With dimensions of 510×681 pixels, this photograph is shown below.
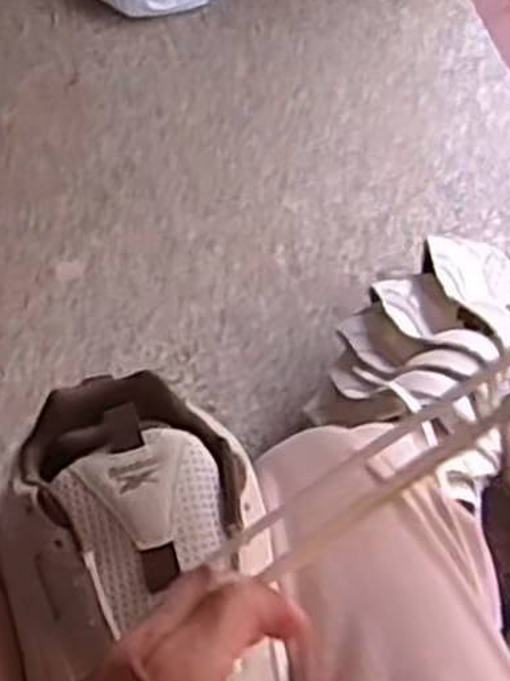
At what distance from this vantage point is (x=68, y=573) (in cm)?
43.1

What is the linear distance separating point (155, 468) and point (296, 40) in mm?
1065

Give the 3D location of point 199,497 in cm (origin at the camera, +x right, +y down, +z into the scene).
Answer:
(-2.6, 7.0, 44.7)

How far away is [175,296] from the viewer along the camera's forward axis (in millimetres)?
1096

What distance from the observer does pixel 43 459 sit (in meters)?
0.478

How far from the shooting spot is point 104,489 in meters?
0.441

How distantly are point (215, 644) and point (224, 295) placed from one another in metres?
0.777

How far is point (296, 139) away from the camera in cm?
126.7

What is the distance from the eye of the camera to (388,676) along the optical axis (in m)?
0.459

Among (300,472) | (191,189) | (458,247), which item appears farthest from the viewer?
(191,189)

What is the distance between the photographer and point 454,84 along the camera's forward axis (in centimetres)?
136.7

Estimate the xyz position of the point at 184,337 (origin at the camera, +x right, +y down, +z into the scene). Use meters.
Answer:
(-0.077, -0.004, 1.070)

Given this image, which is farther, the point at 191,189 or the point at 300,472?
the point at 191,189

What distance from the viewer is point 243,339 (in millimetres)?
1074

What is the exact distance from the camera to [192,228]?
1.163 m

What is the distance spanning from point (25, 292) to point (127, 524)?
2.281ft

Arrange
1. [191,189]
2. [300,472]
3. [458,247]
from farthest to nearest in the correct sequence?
[191,189], [458,247], [300,472]

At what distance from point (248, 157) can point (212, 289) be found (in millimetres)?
225

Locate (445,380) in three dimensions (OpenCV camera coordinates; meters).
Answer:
(0.157, 0.032, 0.850)

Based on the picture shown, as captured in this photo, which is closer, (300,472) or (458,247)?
(300,472)

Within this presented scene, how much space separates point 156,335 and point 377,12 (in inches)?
26.44

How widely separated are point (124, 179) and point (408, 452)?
56.5 centimetres
